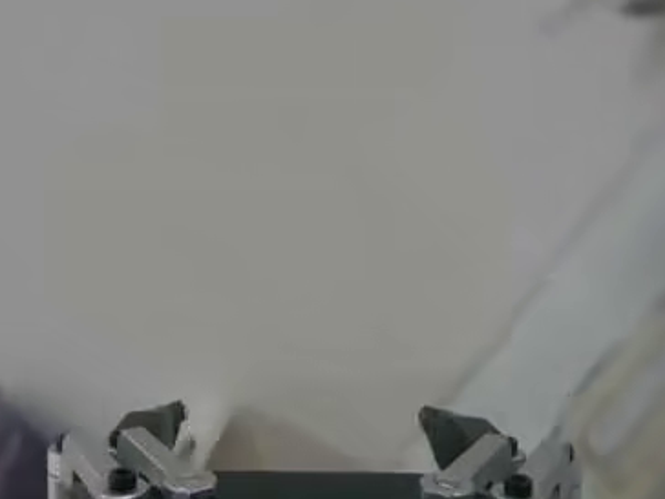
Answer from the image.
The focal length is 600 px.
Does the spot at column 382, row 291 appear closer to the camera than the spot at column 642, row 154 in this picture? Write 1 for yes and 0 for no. 0
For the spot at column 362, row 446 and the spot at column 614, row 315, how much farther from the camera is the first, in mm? 223 mm
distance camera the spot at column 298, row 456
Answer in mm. 731 mm
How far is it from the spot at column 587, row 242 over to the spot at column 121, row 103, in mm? 519 mm
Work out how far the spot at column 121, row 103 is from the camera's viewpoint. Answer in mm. 673 mm
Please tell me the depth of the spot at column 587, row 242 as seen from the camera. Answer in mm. 619 mm
